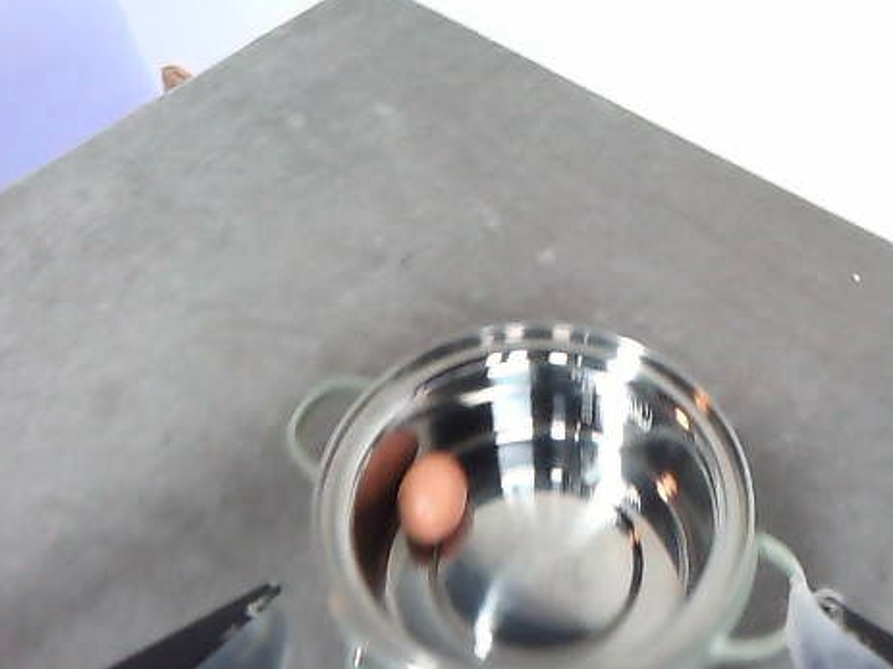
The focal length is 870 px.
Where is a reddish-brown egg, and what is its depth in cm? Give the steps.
Pixel: (434, 496)
Edge pixels: (432, 452), (432, 550)
Span in pixels = 550 - 452 = 98 px
Physical span ≈ 6.2 cm
Distance = focal length · physical span / span in pixels = 870 · 6.2 / 98 = 55.0 cm
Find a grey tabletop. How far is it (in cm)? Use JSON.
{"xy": [157, 307], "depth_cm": 70.2}
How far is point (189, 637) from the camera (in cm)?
10.6
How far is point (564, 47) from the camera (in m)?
0.85
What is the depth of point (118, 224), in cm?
75.0
